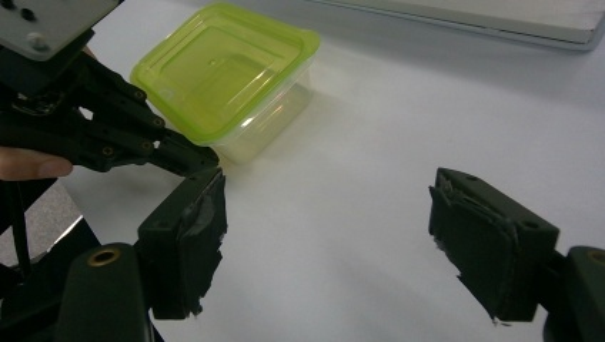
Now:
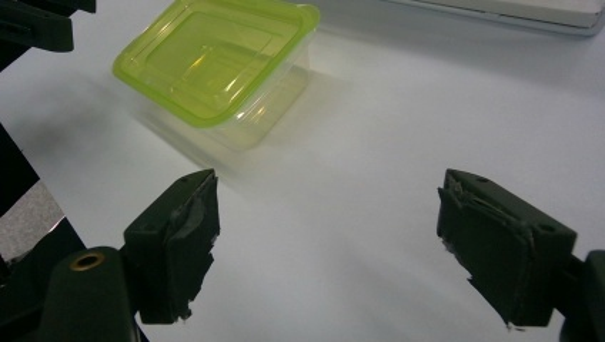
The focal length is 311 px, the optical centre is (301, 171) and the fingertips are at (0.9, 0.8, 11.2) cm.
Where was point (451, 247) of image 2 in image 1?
[442, 244]
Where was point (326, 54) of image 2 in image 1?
[326, 74]
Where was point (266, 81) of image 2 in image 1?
[270, 97]
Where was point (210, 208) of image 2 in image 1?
[218, 206]
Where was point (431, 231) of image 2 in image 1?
[424, 232]
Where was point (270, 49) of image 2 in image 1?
[276, 65]
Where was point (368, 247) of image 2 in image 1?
[367, 250]
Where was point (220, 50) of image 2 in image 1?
[232, 63]
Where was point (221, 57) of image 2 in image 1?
[232, 70]
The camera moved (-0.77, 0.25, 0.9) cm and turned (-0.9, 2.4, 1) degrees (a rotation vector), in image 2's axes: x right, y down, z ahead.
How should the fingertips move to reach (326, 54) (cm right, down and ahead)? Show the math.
In image 1: (326, 74)
Lens distortion: small, but the parallax is too slight for a reliable depth
Estimated depth ≈ 25.1 cm
Right of the camera = (x - centre x) × depth / focal length = (326 - 301) × 25.1 / 311 = 2.0 cm
Down from the camera = (y - centre y) × depth / focal length = (54 - 171) × 25.1 / 311 = -9.4 cm
From the fingertips = (right, down, depth) - fingertips = (2.0, -9.4, 25.1) - (0.9, 0.8, 11.2) = (1.1, -10.2, 13.9) cm
Is that point where the fingertips would close? no
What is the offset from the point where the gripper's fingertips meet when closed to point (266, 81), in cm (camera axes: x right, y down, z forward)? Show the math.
In image 1: (270, 97)
Lens distortion: small
Without the rotation = (270, 97) rotated by (0.9, -2.4, -1) degrees = (255, 92)
Disparity in x = 255 - 266 = -11 px
Pixels from centre = 255 - 301 = -46 px
Depth = (focal length × move right - pixels from centre × move ahead) / disparity = (311 × (-0.77) - (-46) × 0.9) / (-11) = (-239.47 - (-41.4)) / (-11) = -198.07 / (-11) = 18.0 cm
Right of the camera = (x - centre x) × depth / focal length = (266 - 301) × 18.0 / 311 = -2.0 cm
Down from the camera = (y - centre y) × depth / focal length = (81 - 171) × 18.0 / 311 = -5.2 cm
From the fingertips = (right, down, depth) - fingertips = (-2.0, -5.2, 18.0) - (0.9, 0.8, 11.2) = (-2.9, -6.0, 6.8) cm
Is that point where the fingertips would close? no
